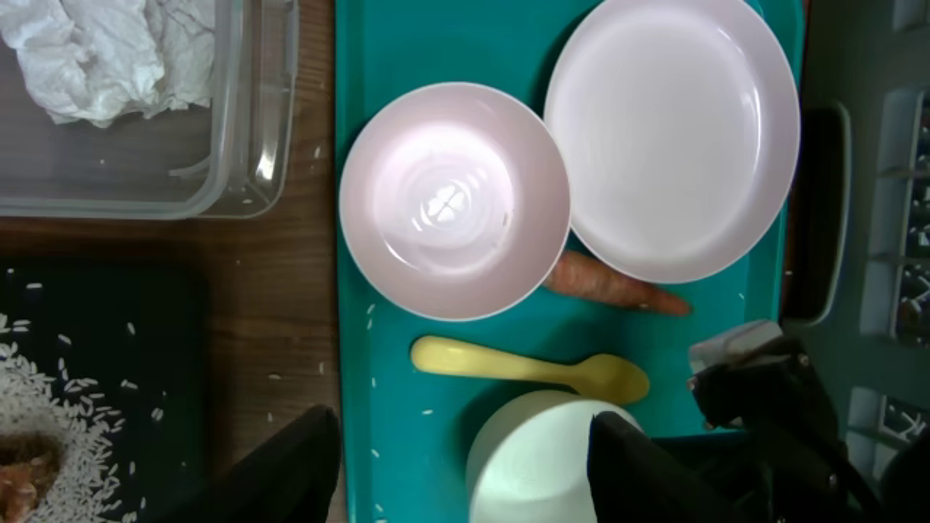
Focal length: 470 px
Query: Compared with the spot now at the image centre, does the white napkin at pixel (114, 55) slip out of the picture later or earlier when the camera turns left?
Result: later
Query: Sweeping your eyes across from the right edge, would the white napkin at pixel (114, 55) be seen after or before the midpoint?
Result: after
